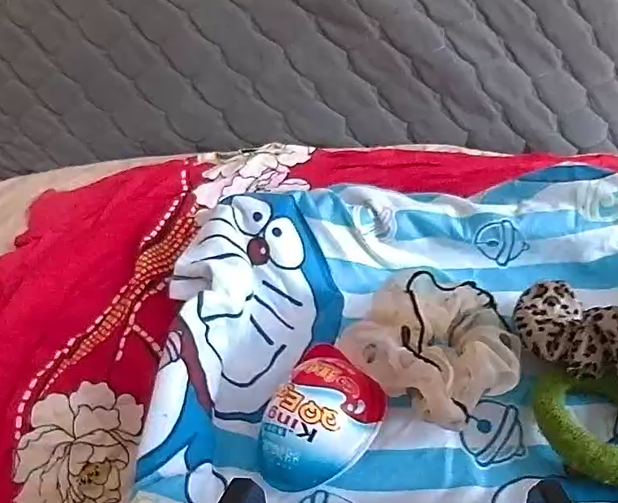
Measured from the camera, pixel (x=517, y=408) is 0.230 meters away.
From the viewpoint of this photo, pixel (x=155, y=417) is 0.208 meters away.
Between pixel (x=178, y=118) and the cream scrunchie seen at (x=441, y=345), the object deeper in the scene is pixel (x=178, y=118).
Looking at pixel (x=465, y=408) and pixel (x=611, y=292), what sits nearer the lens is pixel (x=465, y=408).
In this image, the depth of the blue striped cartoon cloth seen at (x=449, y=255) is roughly 0.323 meters.
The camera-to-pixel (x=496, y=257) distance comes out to 0.317 meters.
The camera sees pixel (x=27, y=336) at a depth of 0.304 meters.
